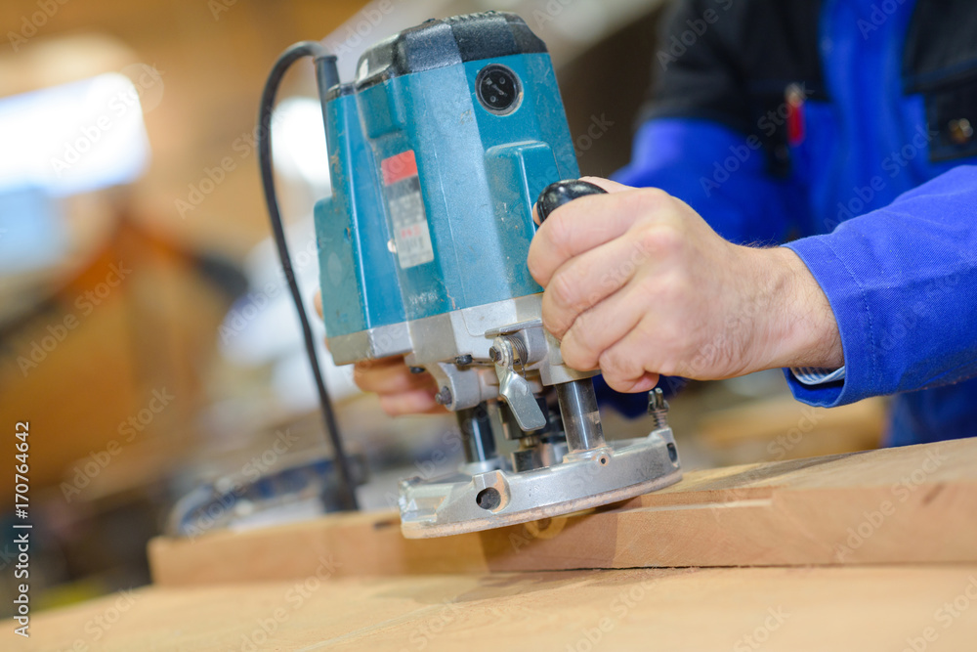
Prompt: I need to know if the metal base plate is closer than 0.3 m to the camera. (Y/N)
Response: N

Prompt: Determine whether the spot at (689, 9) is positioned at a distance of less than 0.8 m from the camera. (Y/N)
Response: N

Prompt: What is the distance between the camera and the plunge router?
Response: 0.752 m

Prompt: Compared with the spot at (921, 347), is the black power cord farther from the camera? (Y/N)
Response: Y

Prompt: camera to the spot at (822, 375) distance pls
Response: 0.752 m

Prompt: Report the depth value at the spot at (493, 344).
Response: 0.738 m

